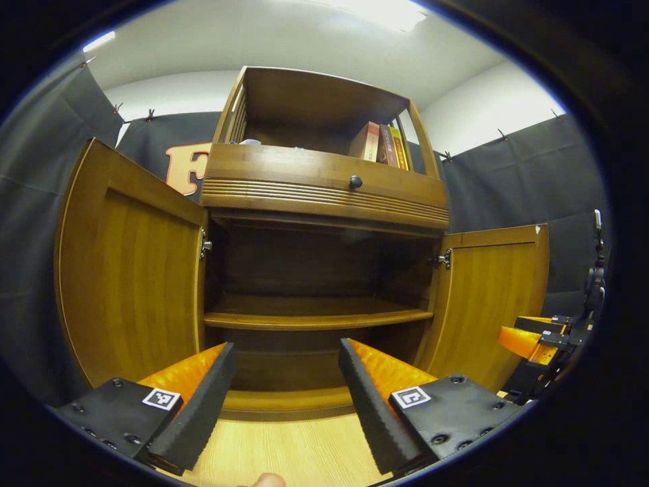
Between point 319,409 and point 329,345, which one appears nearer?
point 319,409

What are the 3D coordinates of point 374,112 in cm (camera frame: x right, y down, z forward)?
(22.1, -57.1, 68.7)

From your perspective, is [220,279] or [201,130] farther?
[201,130]

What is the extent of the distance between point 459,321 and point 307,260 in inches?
20.32

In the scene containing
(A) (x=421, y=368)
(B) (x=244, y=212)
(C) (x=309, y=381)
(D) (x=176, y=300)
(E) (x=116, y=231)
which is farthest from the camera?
(C) (x=309, y=381)

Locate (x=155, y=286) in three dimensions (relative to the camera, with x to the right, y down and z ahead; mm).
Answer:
(-179, 53, 177)

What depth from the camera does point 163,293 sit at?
0.196 metres

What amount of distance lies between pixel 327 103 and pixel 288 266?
69.8 cm

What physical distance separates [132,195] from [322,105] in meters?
0.785

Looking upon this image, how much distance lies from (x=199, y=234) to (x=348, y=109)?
2.450 ft

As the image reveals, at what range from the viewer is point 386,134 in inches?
25.23

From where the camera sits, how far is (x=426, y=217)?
0.457 m

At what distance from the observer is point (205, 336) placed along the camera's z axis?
34.1cm

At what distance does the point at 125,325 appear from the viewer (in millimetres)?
115

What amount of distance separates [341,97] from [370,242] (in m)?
0.623

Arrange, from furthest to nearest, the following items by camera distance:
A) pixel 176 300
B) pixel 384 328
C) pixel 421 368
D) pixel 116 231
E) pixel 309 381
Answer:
pixel 384 328 > pixel 309 381 > pixel 421 368 > pixel 176 300 > pixel 116 231

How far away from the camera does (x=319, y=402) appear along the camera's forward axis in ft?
1.466

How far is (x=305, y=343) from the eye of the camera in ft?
2.501

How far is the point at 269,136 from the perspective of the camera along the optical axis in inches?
29.78

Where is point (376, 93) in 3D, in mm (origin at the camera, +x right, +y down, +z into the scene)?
(221, -602, 581)

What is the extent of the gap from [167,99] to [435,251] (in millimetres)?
1646

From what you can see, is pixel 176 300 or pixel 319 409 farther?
pixel 319 409

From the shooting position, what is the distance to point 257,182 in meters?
0.352
